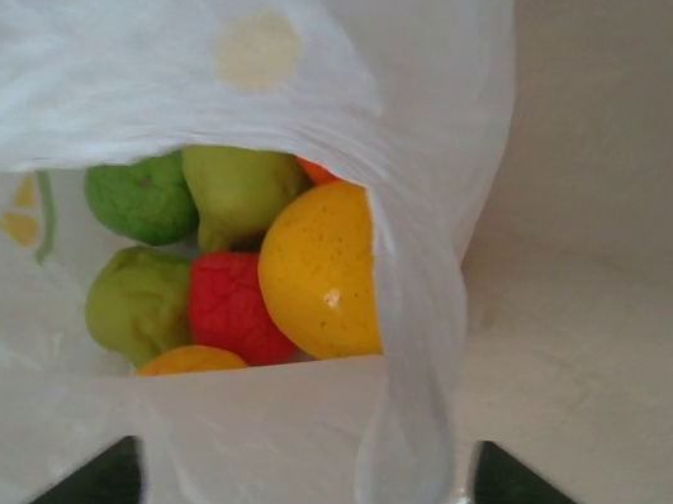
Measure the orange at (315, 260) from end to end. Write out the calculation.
Actual size ~ 6.7 cm
Opposite edges: (311, 191), (323, 357)
Apparent size = sqrt((323 - 311)**2 + (357 - 191)**2) = 166 px
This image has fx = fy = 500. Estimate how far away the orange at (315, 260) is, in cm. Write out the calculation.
Depth = focal length * actual size / apparent size = 500 * 6.7 / 166 = 20.2 cm
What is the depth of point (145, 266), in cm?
26.5
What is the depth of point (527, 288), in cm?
21.2
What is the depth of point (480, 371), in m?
0.219
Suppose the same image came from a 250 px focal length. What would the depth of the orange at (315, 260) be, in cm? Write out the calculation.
Depth = focal length * actual size / apparent size = 250 * 6.7 / 166 = 10.1 cm
